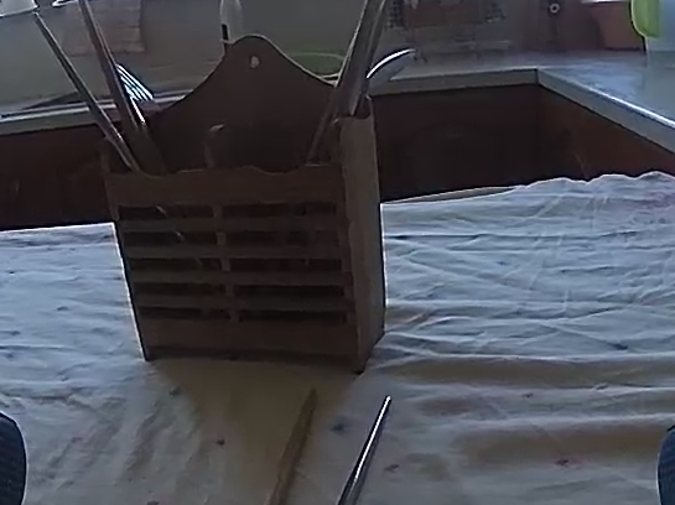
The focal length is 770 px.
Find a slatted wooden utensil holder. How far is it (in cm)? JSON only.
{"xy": [242, 259], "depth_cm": 42.2}
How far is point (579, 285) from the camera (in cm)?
49.8
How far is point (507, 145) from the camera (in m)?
1.485
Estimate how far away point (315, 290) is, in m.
0.416
